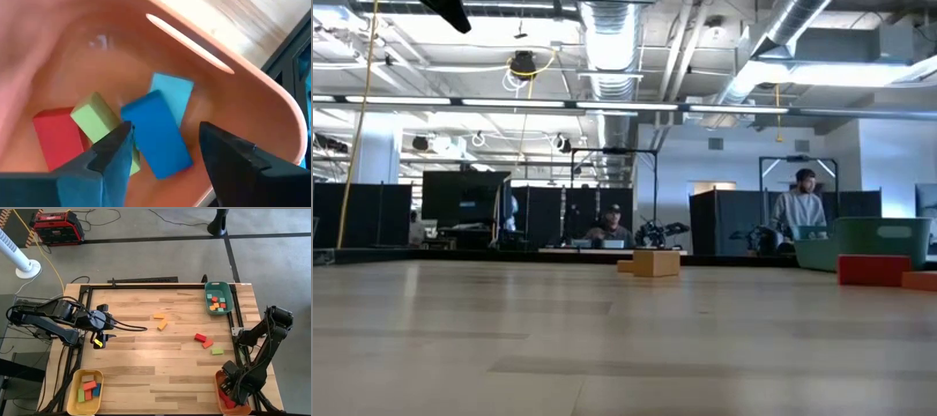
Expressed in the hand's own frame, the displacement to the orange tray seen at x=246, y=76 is 3.4 centimetres to the right, 3.2 centimetres up and 0.6 centimetres back.
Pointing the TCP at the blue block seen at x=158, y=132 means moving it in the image down.
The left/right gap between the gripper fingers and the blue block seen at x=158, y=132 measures 0.4 centimetres to the left.
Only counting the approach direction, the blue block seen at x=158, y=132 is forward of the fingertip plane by 2.3 centimetres.
